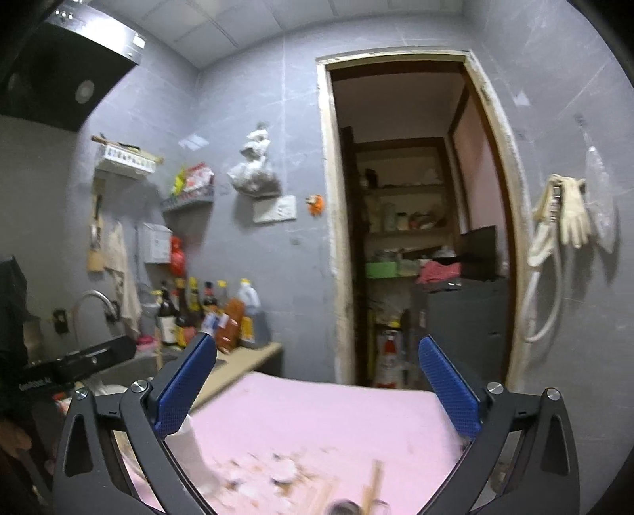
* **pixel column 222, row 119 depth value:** 0.968 metres
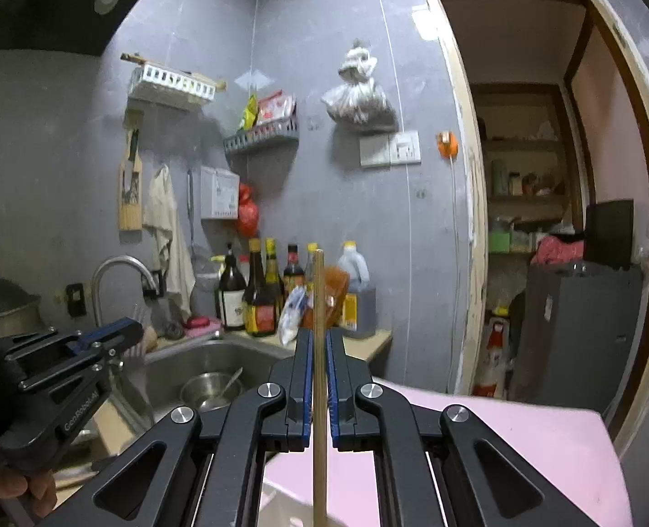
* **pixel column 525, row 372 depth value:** 1.058 metres
